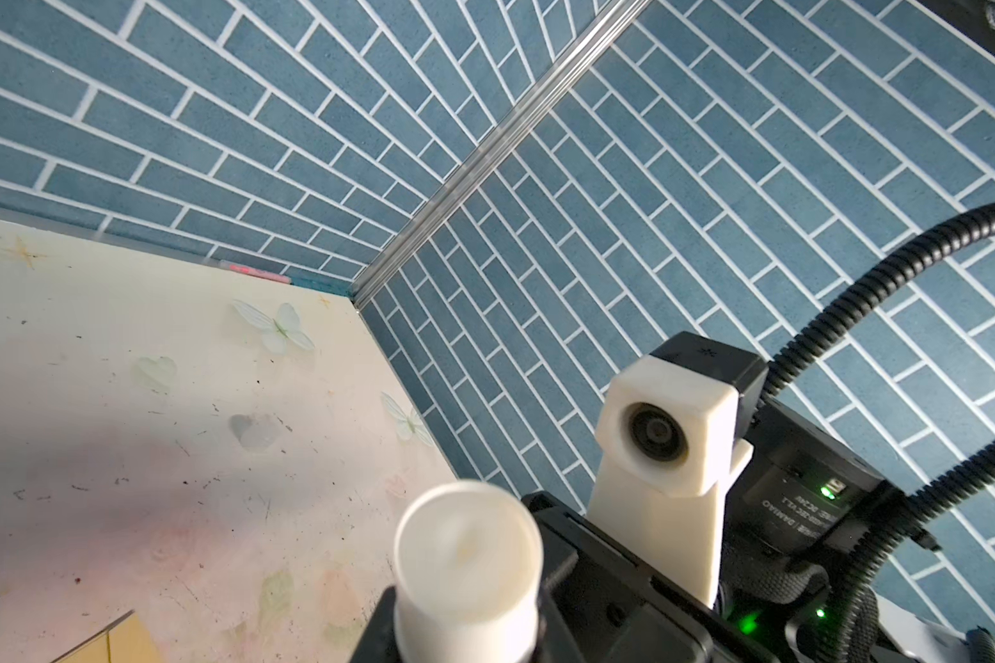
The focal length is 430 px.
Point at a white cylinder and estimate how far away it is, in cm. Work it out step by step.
Location: (484, 554)
Endpoints: (397, 591), (538, 591)
Apparent size = 538 − 397 = 141 px
Real size ≈ 2.1 cm
Depth = focal length × real size / apparent size = 430 × 2.1 / 141 = 6.4 cm
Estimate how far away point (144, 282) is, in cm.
45.2
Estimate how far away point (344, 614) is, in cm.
39.6
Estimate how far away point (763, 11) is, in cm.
58.8
